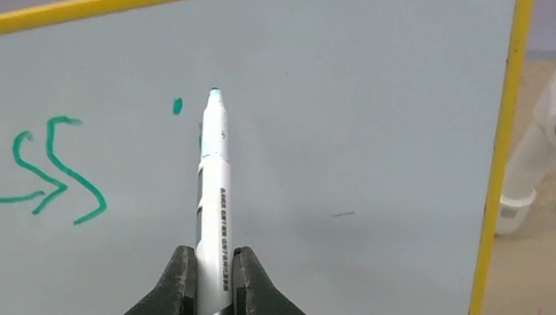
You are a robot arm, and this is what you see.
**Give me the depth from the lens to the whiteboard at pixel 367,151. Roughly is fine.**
207 millimetres

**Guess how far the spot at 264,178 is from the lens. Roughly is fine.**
206 millimetres

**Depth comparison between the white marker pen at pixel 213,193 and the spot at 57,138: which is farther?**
the spot at 57,138

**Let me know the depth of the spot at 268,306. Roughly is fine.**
99 millimetres

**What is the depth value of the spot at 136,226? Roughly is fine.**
209 millimetres

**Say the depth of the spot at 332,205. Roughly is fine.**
216 millimetres

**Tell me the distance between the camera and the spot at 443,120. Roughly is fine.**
205 millimetres

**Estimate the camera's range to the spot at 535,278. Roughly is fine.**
396 millimetres

